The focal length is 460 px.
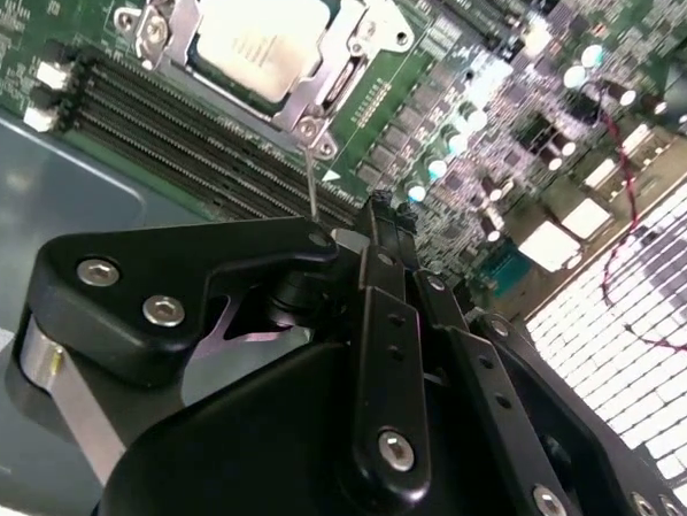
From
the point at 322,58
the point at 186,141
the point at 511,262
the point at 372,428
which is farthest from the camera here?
the point at 511,262

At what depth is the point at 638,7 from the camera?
0.174 m

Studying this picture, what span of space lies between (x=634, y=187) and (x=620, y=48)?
0.057 m

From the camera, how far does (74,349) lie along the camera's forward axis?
0.231 feet

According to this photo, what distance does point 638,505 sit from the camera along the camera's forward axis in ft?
0.248

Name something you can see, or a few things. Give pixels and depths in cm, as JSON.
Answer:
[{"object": "thin metal rod", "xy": [310, 177], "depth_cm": 21.0}, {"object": "cpu cover", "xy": [340, 55], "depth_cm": 17.9}]

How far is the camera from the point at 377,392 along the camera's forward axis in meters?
0.070

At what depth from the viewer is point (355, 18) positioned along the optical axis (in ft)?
0.565

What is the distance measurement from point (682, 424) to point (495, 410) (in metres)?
0.097

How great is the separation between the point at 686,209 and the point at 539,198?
6.0 cm

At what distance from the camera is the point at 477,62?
0.185 meters

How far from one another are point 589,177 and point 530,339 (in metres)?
0.075

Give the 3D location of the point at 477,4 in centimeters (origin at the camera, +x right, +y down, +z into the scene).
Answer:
(5.1, -9.7, 17.2)

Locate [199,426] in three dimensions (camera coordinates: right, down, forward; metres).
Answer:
(-0.019, 0.023, 0.061)

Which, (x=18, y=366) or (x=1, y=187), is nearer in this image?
(x=18, y=366)

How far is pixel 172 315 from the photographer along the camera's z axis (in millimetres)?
71

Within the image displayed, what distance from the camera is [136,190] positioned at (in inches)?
8.32

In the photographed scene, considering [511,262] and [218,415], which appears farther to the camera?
[511,262]
